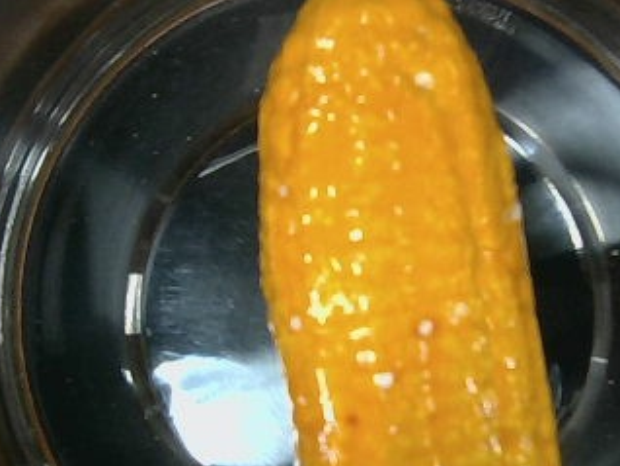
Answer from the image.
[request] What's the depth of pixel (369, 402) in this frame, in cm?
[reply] It's about 13.0 centimeters away.
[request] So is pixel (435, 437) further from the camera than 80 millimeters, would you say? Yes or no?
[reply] Yes.
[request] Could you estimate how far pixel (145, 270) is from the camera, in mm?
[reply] About 249 millimeters.
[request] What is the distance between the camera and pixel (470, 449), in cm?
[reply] Close to 12.9 centimeters.
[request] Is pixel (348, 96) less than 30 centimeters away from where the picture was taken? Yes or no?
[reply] Yes.
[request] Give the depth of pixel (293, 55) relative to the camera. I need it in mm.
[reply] About 143 millimeters.
